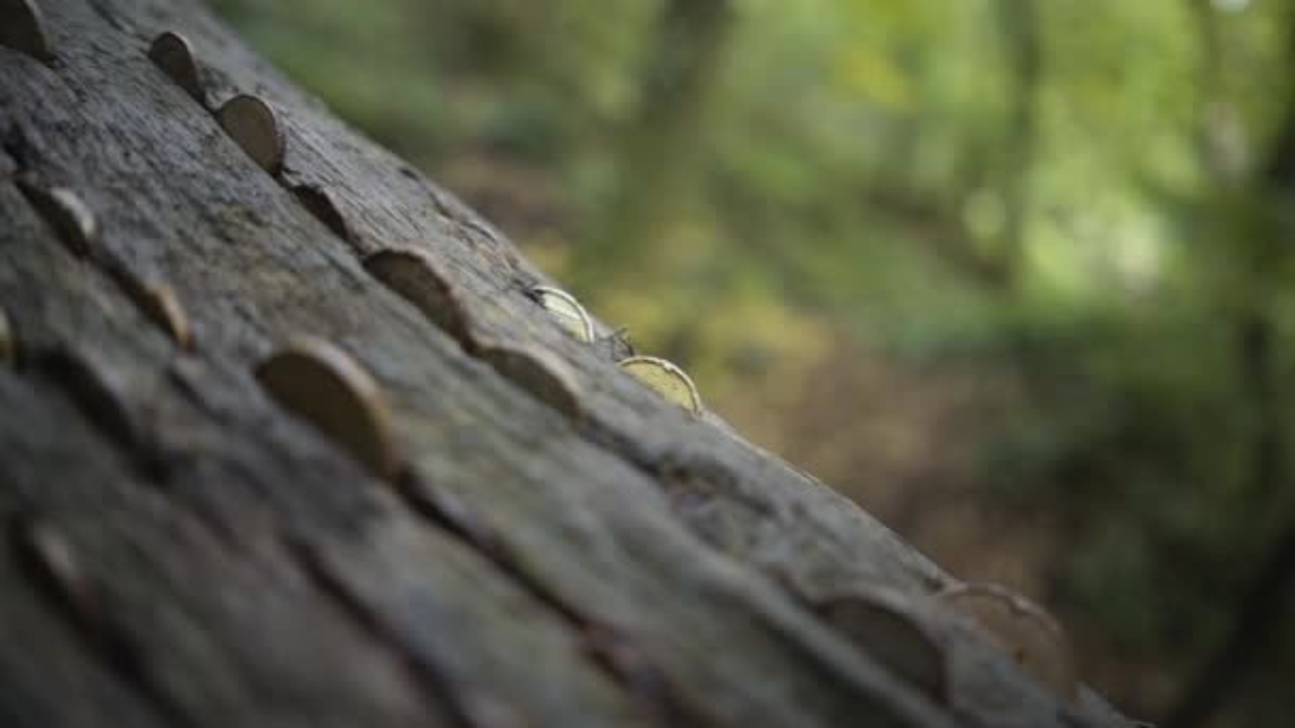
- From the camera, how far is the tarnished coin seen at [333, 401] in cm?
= 16.7
